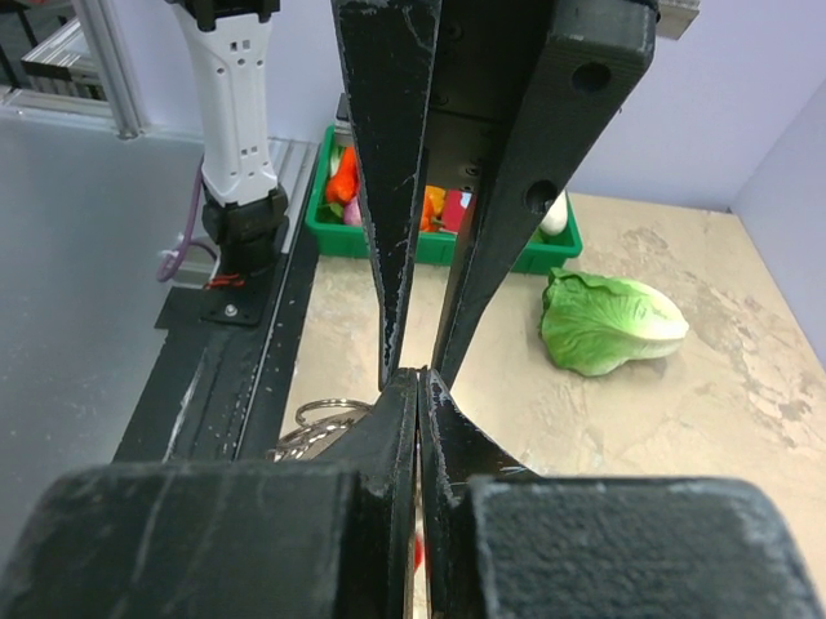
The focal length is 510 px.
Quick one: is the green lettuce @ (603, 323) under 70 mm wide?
No.
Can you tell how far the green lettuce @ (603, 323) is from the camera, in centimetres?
It's roughly 59.2 cm from the lens.
